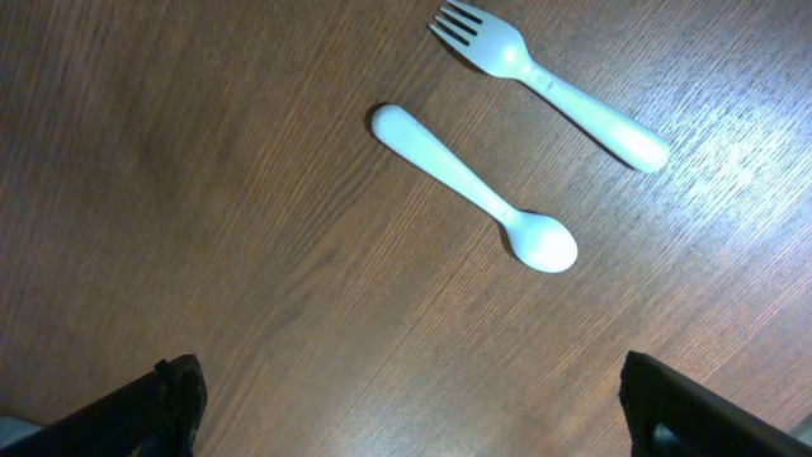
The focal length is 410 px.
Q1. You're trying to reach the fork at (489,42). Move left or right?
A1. right

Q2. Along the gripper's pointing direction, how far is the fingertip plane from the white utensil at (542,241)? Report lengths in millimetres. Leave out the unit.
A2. 160

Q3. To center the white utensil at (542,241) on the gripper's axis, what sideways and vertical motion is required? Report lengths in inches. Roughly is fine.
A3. right 3, down 2

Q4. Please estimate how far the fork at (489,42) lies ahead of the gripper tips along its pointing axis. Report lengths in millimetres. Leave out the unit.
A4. 167

